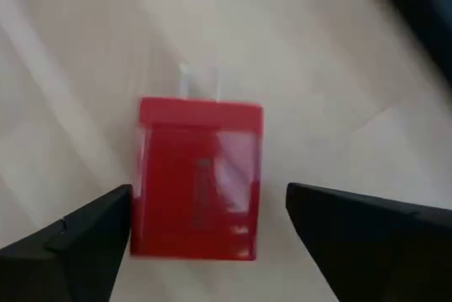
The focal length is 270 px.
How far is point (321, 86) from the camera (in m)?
0.13
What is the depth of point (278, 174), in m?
0.12
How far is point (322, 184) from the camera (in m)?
0.12
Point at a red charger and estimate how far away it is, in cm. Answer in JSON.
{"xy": [197, 181], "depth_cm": 9.2}
